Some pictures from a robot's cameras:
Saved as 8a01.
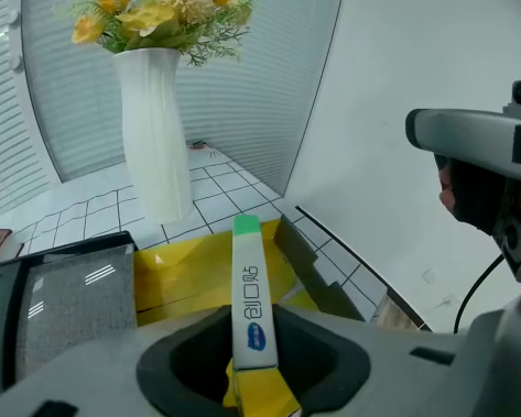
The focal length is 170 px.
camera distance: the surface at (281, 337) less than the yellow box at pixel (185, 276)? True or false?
true

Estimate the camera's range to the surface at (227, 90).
50.2 cm or so.

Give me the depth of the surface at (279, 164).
I'd estimate 96.4 cm.

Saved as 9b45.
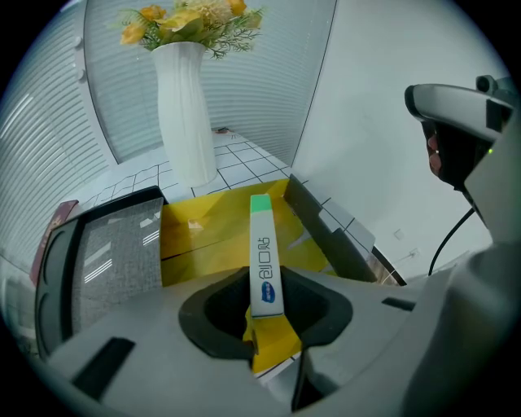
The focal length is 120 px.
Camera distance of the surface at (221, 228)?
About 17.3 cm from the camera.

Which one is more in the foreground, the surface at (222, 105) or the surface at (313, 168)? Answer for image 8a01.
The surface at (222, 105) is closer.

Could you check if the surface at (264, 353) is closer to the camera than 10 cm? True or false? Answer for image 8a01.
true

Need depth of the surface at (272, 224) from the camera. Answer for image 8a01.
Maybe 24.0 cm.

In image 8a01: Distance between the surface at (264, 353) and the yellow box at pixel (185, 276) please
My estimate is 15.2 cm.

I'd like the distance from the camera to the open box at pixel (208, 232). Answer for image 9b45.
That's 16.6 cm.

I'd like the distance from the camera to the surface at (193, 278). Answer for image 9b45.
12.5 cm or so.

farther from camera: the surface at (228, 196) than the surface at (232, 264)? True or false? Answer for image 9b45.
true

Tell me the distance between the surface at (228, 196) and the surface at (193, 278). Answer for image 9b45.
Estimated: 11.7 cm.

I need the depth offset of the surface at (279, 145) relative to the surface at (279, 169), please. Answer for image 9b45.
It's 48.9 cm farther away.

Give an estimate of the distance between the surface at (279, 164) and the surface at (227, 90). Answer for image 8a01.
It's about 53.0 cm.

